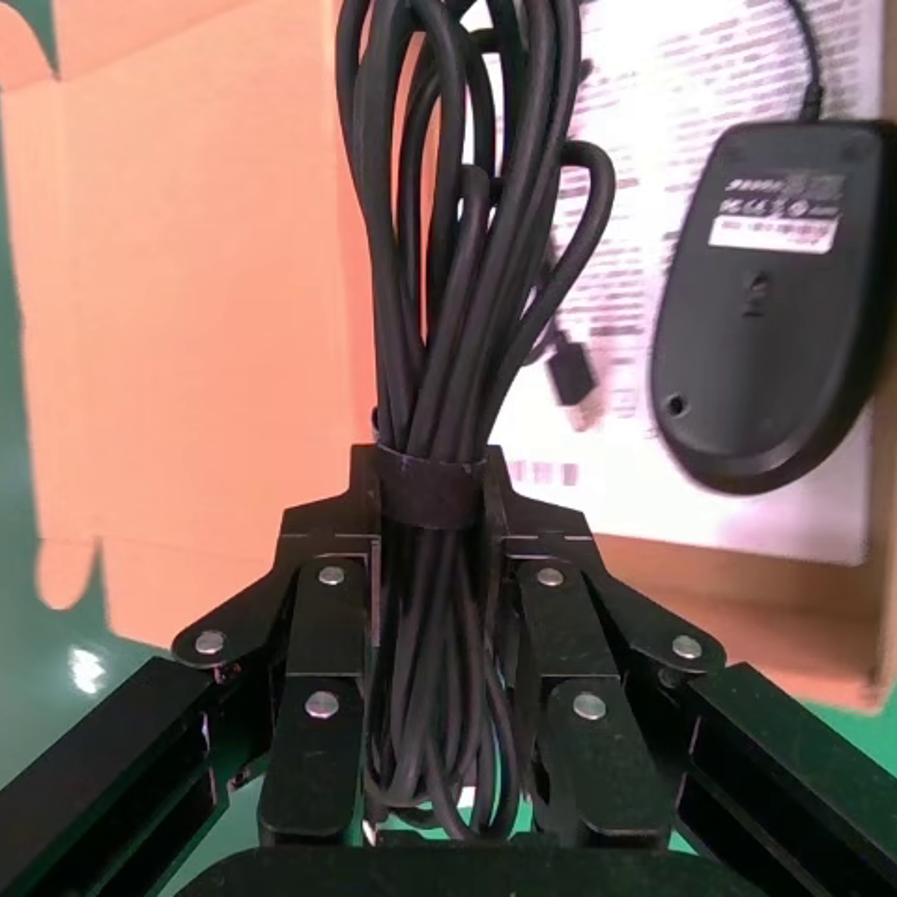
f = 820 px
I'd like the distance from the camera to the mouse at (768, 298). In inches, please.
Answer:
About 9.1 in.
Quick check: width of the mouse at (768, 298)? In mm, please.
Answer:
Roughly 62 mm.
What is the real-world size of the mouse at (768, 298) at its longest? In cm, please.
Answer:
Looks like 10.7 cm.
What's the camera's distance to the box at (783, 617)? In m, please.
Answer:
The depth is 0.251 m.
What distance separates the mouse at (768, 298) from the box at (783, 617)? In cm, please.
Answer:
Looks like 9.8 cm.
